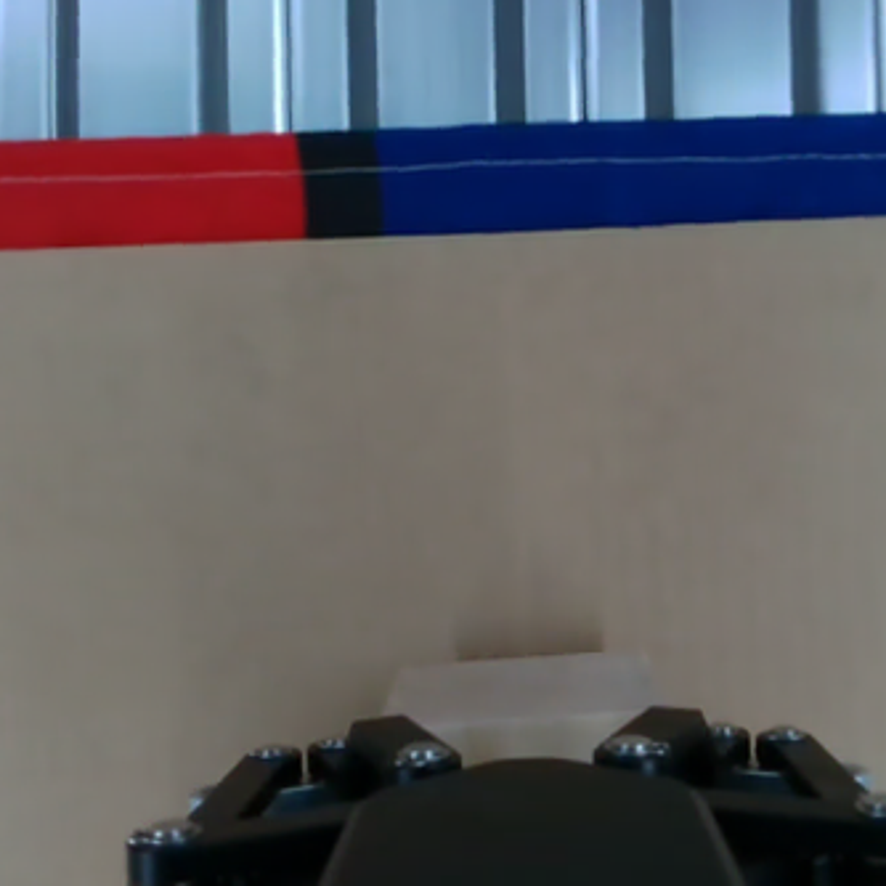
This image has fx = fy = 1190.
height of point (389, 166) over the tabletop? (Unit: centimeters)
0.0 cm
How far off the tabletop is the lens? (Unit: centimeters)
31.2 cm
